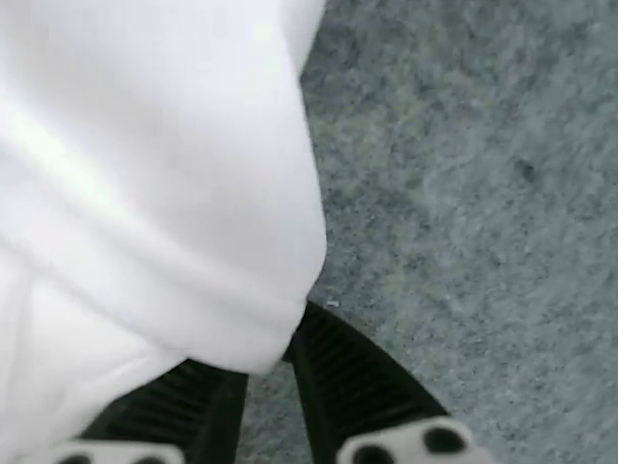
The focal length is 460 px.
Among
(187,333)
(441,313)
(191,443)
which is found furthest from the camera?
(441,313)

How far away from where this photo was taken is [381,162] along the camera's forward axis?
11.8cm

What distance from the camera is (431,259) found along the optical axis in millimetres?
138

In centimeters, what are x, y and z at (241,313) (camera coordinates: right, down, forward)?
(-1.7, 2.0, 11.5)

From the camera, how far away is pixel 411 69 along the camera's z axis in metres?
0.109

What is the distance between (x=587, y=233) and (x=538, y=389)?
7.0 centimetres

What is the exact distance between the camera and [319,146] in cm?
11.1

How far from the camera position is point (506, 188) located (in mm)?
132

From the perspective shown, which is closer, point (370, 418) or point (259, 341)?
point (370, 418)

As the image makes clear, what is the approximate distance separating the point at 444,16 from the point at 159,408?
10.2 cm

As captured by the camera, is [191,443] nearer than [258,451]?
Yes

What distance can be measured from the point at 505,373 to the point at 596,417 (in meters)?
0.068

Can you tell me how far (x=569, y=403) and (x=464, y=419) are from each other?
0.050 meters

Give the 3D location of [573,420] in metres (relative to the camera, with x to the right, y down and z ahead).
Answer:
(0.114, 0.081, 0.200)

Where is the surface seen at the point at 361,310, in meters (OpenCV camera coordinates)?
(0.016, 0.024, 0.140)

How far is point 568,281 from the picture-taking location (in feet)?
0.517

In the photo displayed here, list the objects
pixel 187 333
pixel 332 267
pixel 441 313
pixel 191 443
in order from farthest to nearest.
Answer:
1. pixel 441 313
2. pixel 332 267
3. pixel 187 333
4. pixel 191 443

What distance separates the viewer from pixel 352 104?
0.109m

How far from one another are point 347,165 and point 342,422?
6.1 cm

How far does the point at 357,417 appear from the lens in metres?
0.085

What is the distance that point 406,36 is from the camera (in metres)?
0.105

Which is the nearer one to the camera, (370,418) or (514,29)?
(370,418)
